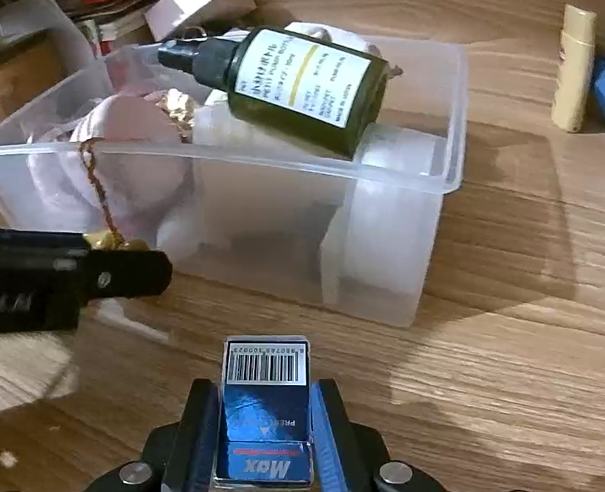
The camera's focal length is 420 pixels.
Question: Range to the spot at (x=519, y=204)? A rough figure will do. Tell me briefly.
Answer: The camera is 22 centimeters from the spot at (x=519, y=204).

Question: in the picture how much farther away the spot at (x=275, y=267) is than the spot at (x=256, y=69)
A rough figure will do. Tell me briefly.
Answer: 3 centimeters farther.

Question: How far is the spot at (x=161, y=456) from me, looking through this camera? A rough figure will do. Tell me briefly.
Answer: The depth is 8 centimeters.

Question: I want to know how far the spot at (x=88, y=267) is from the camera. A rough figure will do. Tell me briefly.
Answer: Its depth is about 13 centimeters.

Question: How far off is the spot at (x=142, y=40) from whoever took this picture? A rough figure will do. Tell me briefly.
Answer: Roughly 34 centimeters from the viewpoint.

